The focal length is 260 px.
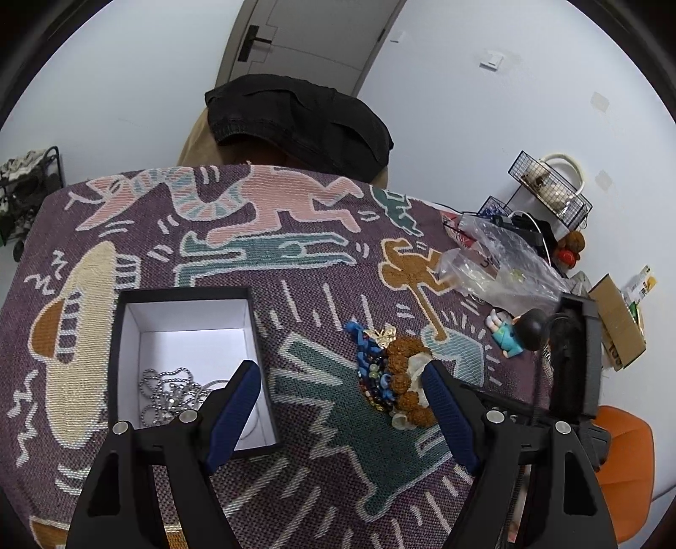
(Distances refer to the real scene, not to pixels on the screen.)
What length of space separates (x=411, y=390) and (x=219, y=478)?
0.553ft

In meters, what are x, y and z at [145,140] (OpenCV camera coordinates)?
(-1.124, -0.883, 0.979)

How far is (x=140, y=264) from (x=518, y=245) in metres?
0.59

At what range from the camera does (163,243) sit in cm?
24.4

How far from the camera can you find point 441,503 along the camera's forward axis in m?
0.17

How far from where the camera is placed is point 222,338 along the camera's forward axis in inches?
8.12

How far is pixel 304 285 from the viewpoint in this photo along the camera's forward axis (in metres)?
0.28

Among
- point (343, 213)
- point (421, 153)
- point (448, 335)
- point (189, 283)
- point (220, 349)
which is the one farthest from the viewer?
point (421, 153)

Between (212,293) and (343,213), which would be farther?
(343,213)

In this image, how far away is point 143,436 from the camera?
57mm

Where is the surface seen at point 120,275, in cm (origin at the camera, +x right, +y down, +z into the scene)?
(-22.7, -1.9, 19.7)

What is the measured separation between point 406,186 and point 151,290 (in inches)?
47.85

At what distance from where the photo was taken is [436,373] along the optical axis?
9.8 cm

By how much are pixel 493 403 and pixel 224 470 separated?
7.43 inches

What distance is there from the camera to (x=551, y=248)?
22.21 inches

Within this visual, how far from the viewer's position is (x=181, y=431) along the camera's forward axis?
2.50 inches

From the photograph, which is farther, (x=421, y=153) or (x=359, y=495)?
(x=421, y=153)

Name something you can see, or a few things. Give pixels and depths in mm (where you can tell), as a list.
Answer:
- silver chain (169, 397)
- black garment (296, 118): 488 mm
- small doll (516, 334): 323 mm
- clear plastic bag (499, 262)
- black box (186, 296): 167 mm
- wire rack (549, 186)
